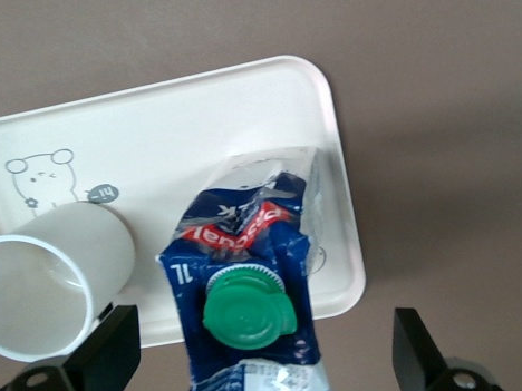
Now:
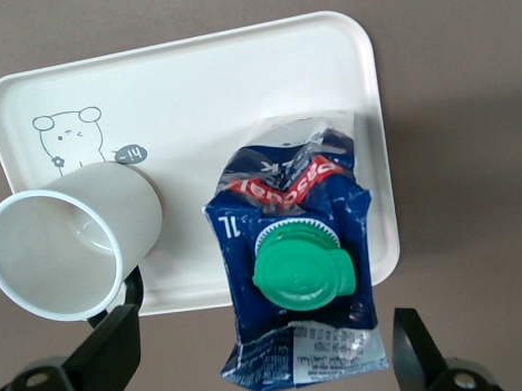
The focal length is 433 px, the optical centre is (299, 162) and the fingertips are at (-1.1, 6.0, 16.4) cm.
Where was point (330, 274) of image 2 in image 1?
[273, 315]
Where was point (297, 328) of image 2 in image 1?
[248, 365]
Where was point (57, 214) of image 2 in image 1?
[29, 256]
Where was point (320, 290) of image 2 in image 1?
[265, 330]
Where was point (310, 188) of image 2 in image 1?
[257, 234]
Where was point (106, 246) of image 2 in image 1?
[79, 285]
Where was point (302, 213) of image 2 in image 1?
[248, 259]
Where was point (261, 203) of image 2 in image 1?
[213, 249]
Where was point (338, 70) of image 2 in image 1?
[299, 109]
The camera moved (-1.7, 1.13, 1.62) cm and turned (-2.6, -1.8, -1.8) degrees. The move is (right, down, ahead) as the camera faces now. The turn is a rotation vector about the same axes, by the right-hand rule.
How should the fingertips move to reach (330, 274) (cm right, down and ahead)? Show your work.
Match in image 1: (273, 315)
Lens distortion: small
Without the rotation = (273, 315) rotated by (2.6, 1.8, 1.8) degrees = (283, 292)
Shift in x = 283 - 330 = -47 px
Pixels from centre = 283 - 299 = -16 px
Depth = (focal length * move right - pixels from centre * move ahead) / shift = (433 * (-1.7) - (-16) * 1.62) / (-47) = (-736.1 - (-25.92)) / (-47) = -710.18 / (-47) = 15.1 cm
Right of the camera = (x - centre x) * depth / focal length = (330 - 299) * 15.1 / 433 = 1.1 cm
Down from the camera = (y - centre y) * depth / focal length = (274 - 162) * 15.1 / 433 = 3.9 cm
From the fingertips = (right, down, depth) - fingertips = (1.1, 3.9, 15.1) - (-1.1, 6.0, 16.4) = (2.2, -2.1, -1.3) cm
Between the fingers? no
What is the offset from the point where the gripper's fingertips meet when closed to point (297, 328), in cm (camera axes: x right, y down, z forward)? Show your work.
Match in image 1: (248, 365)
Lens distortion: small
Without the rotation = (248, 365) rotated by (2.6, 1.8, 1.8) degrees = (257, 339)
Shift in x = 257 - 297 = -40 px
Pixels from centre = 257 - 299 = -42 px
Depth = (focal length * move right - pixels from centre * move ahead) / shift = (433 * (-1.7) - (-42) * 1.62) / (-40) = (-736.1 - (-68.04)) / (-40) = -668.06 / (-40) = 16.7 cm
Right of the camera = (x - centre x) * depth / focal length = (297 - 299) * 16.7 / 433 = -0.1 cm
Down from the camera = (y - centre y) * depth / focal length = (328 - 162) * 16.7 / 433 = 6.4 cm
From the fingertips = (right, down, depth) - fingertips = (-0.1, 6.4, 16.7) - (-1.1, 6.0, 16.4) = (1.0, 0.4, 0.3) cm
Between the fingers? yes
